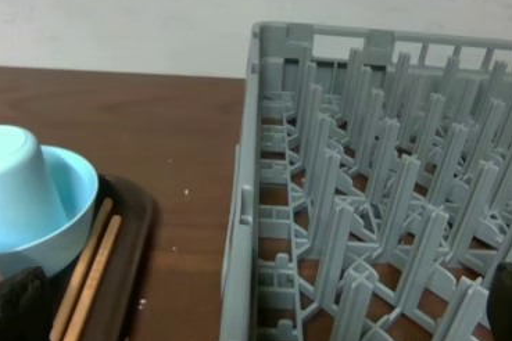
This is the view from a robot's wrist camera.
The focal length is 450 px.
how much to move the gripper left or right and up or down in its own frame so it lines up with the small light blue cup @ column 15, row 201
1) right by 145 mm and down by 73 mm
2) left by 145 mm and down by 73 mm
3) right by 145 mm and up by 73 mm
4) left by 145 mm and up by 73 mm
2
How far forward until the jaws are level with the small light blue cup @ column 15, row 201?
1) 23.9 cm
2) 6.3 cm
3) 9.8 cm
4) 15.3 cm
4
